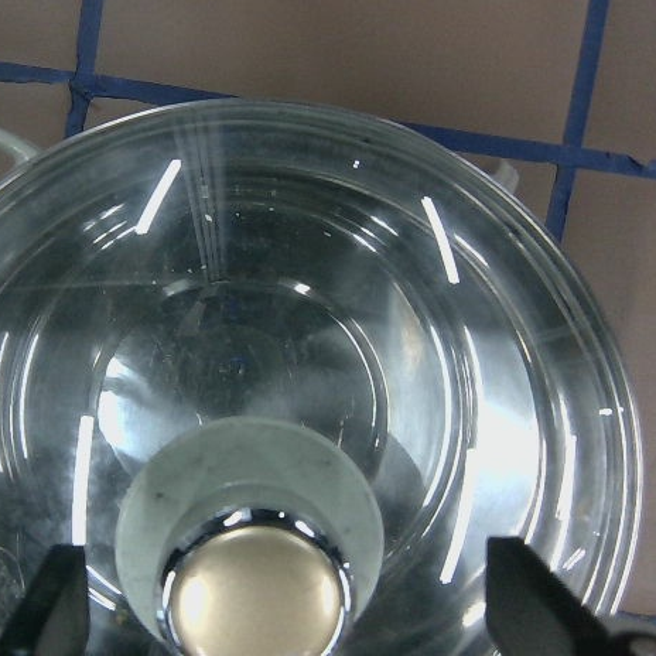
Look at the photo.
Q: Would a 4 cm advance of the TCP along its approach vector fall short of the lid near (250, 315)? (yes/no)
A: Yes.
Q: Does the hand have to go higher or lower in its camera image to point at the lid near (250, 315)?
A: up
Q: Estimate the left/right move needed to align the gripper with the lid near (250, 315). Report lengths in cm. Just the number. Count left as positive.
A: +0.6
